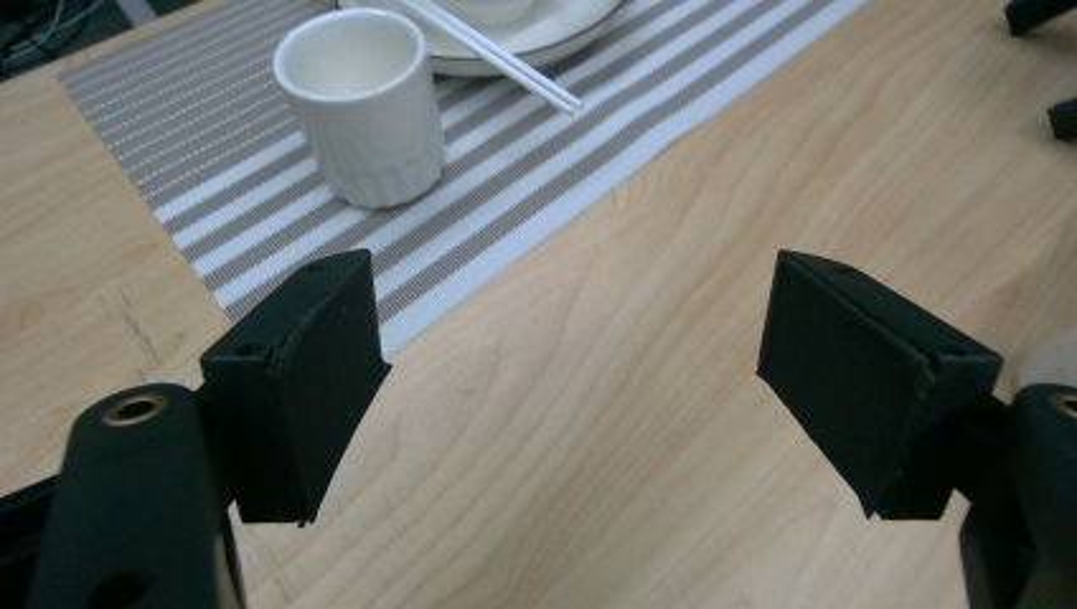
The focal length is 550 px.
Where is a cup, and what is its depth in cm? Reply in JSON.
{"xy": [354, 74], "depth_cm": 26.6}
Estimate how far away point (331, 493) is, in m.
0.203
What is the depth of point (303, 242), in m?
0.265
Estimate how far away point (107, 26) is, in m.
1.593
